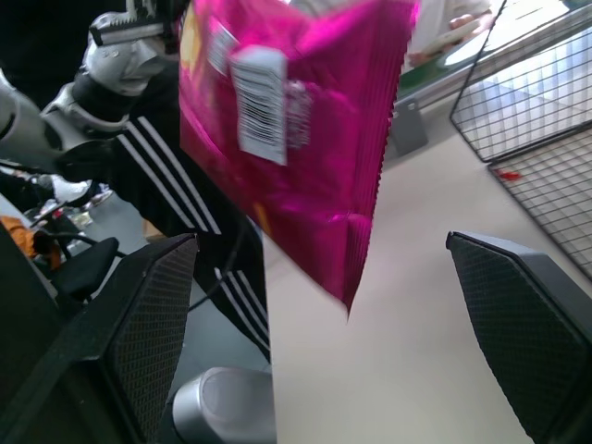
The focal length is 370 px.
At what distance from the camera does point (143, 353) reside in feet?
0.22

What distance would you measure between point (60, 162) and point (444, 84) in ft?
1.48

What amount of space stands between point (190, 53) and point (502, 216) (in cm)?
27.9

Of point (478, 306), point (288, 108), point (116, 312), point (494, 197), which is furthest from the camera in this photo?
point (494, 197)

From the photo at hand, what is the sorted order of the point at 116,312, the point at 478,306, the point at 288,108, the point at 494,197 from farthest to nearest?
the point at 494,197 → the point at 288,108 → the point at 478,306 → the point at 116,312

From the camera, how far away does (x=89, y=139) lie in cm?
38.4

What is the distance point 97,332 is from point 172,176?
30.71 inches

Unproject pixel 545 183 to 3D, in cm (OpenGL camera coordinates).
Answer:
(22.3, 3.3, -32.0)

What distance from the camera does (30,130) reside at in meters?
0.35

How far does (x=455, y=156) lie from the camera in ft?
1.33

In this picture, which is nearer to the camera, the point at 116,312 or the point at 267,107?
the point at 116,312

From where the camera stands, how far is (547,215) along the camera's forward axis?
29.1cm

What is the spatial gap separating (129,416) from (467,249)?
3.27 inches

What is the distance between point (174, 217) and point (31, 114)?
50.5cm

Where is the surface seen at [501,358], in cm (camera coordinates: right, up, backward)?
(4.6, -3.0, -7.9)

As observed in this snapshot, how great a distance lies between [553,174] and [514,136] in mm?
80

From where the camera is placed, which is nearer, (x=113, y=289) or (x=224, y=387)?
(x=113, y=289)

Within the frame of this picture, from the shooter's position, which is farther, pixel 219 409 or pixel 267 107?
pixel 219 409

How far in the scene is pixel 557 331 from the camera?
62mm

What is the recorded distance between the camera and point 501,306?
0.08 meters

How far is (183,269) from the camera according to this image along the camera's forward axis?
8.8 centimetres

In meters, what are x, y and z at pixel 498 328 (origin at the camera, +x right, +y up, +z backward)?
(0.045, -0.024, -0.080)

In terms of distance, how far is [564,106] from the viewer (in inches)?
15.22
